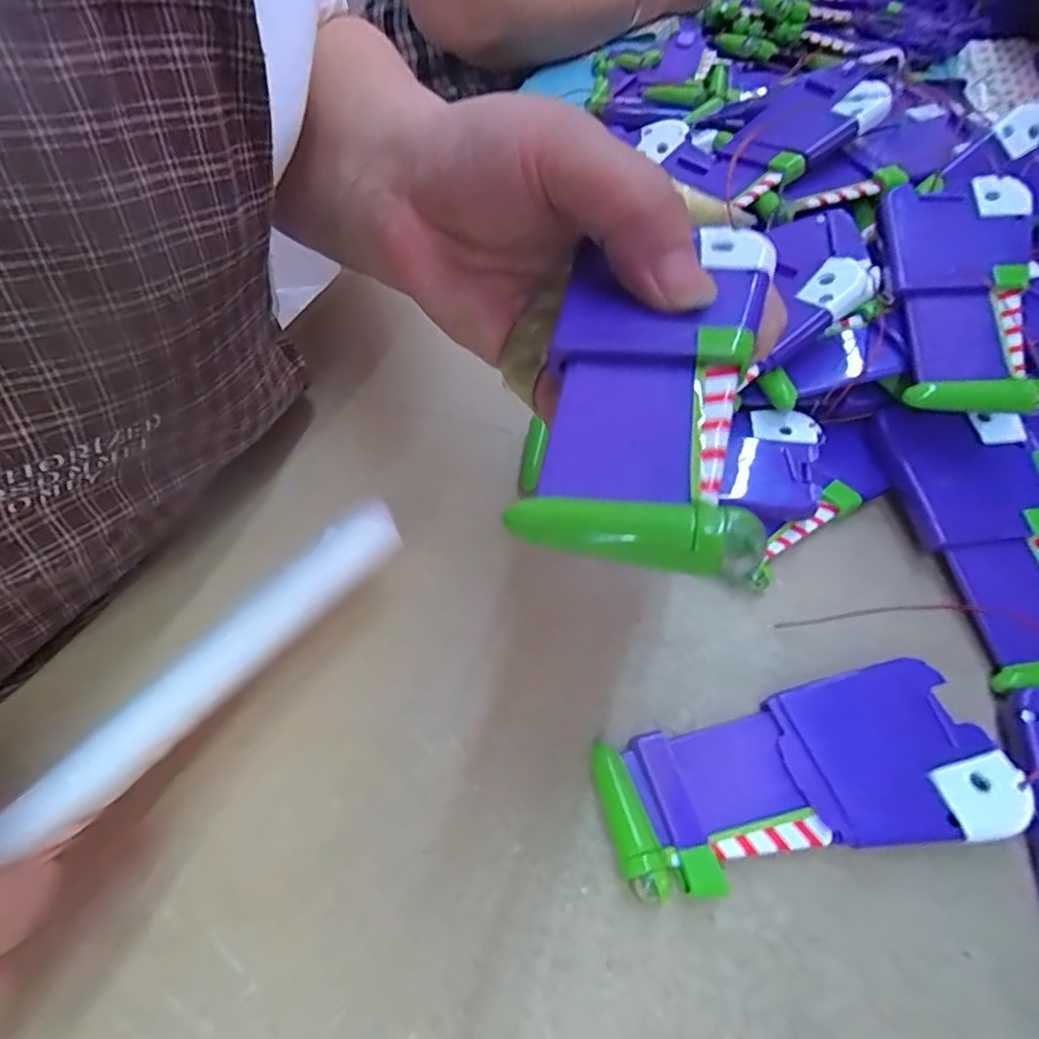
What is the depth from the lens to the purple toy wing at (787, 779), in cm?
18.0
